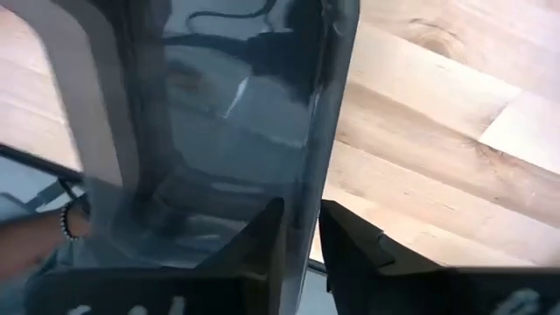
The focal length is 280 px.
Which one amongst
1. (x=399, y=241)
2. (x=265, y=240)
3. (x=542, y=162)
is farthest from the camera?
(x=399, y=241)

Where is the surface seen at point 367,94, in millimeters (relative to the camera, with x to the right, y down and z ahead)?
(69, -50, 220)

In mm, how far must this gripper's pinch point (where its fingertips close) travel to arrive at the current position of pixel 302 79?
96

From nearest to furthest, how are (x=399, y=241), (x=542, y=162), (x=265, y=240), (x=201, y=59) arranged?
(x=265, y=240) < (x=201, y=59) < (x=542, y=162) < (x=399, y=241)

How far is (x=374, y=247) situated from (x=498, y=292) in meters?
0.033

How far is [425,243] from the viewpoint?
286 millimetres

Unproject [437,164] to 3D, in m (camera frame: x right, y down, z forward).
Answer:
(0.135, 0.005, 0.241)

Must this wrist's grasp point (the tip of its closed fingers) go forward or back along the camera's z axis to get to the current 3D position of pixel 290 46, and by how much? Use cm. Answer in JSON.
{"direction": "forward", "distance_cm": 6.3}

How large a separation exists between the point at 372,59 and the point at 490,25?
0.077 meters

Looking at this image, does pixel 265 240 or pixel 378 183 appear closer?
pixel 265 240

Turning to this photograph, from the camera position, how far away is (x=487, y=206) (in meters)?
0.255

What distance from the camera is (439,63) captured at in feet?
0.662

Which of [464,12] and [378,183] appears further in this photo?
[378,183]

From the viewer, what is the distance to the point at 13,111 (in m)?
0.280

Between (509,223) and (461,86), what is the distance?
14.9 cm

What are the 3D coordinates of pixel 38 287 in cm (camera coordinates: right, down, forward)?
(-3.0, 1.6, 3.5)

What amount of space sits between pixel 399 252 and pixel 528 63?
0.213 m

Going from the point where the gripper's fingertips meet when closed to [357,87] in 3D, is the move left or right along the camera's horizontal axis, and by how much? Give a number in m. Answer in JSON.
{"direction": "right", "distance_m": 0.050}

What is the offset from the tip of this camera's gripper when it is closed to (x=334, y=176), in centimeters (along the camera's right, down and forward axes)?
(4.1, -0.3, 15.2)

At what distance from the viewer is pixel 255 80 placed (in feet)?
0.589

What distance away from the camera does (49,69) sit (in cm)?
25.1

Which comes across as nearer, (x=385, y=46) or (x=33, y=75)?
(x=385, y=46)

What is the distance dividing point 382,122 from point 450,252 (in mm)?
165

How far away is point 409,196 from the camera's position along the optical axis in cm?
26.1

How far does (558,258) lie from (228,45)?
360 mm

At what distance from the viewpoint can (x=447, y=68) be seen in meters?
0.203

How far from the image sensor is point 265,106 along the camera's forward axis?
7.24 inches
